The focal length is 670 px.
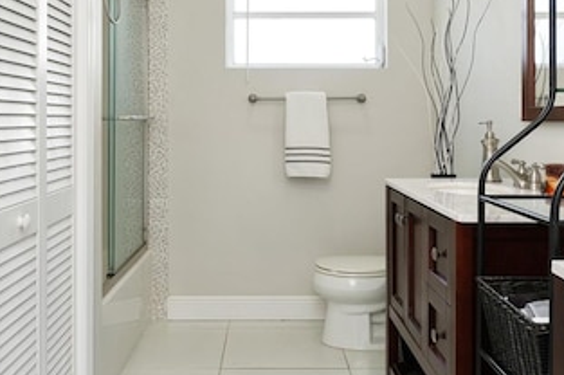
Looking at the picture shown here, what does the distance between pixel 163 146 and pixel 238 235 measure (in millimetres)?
638

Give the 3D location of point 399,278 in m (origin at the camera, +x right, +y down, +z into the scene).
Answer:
(0.41, 0.32, 2.44)

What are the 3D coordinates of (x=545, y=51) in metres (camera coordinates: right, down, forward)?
(0.89, -0.46, 2.24)

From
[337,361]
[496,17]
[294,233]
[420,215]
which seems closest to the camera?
[420,215]

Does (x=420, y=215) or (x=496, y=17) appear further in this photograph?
(x=496, y=17)

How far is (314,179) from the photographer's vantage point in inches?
146

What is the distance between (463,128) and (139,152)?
1.63m

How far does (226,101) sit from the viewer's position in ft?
12.0

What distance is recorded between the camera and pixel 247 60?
3675mm

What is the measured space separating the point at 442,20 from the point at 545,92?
131 cm

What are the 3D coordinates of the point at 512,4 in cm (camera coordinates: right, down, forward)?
(87, -69, 249)

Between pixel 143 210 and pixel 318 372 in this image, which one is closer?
pixel 318 372

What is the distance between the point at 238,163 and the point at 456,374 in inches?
85.9

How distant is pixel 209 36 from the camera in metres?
3.61

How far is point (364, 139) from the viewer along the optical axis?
3695mm

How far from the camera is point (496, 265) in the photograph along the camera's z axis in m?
1.71

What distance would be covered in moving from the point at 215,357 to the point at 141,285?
1.76 ft

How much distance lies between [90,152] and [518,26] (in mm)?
1589

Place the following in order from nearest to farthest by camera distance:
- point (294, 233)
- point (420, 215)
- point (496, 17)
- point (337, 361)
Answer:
point (420, 215) → point (496, 17) → point (337, 361) → point (294, 233)

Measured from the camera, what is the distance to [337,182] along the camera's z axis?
3.72m

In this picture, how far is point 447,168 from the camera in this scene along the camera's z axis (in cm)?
331

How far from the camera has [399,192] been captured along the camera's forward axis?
2.41m

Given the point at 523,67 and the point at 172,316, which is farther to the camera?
the point at 172,316
